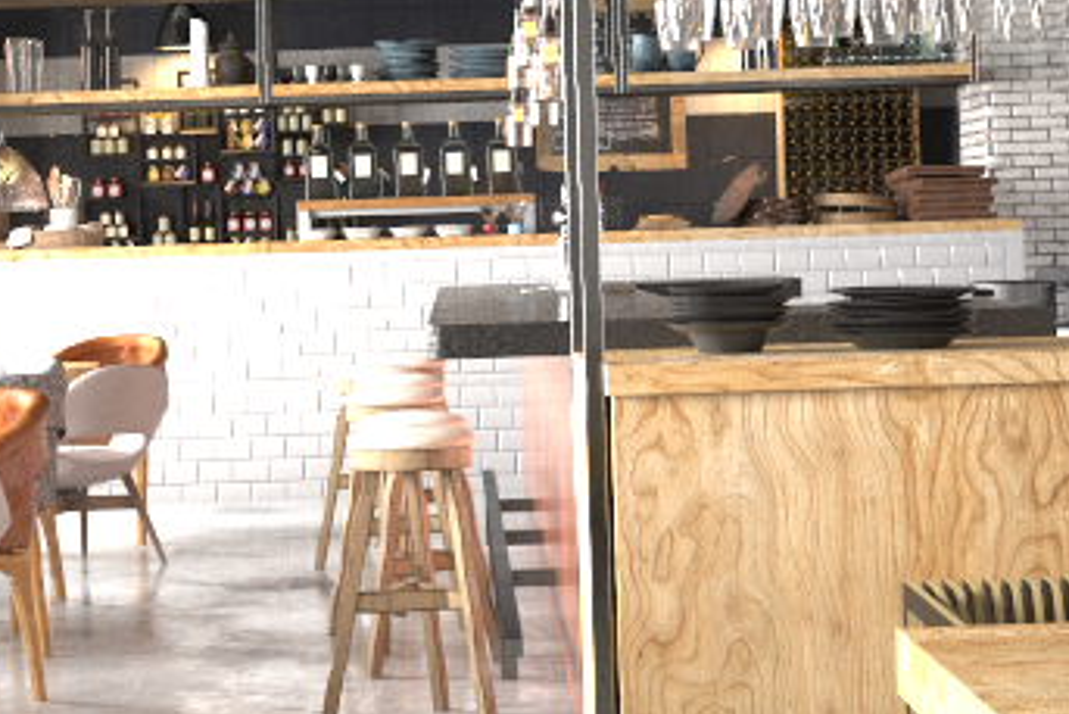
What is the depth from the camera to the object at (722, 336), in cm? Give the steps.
Opposite edges: (679, 326), (781, 322)
Actual span across the view ≈ 21.2 cm
Apparent span = √((781 - 679)² + (326 - 322)²) = 102 px
Focal length ≈ 2760 px
Distance from the camera = focal length · actual span / apparent span = 2760 · 21.2 / 102 = 573.6 cm
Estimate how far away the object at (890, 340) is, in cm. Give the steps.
Opposite edges: (836, 341), (959, 341)
Actual span across the view ≈ 25.2 cm
Apparent span = 959 - 836 = 123 px
Distance from the camera = focal length · actual span / apparent span = 2760 · 25.2 / 123 = 565.5 cm
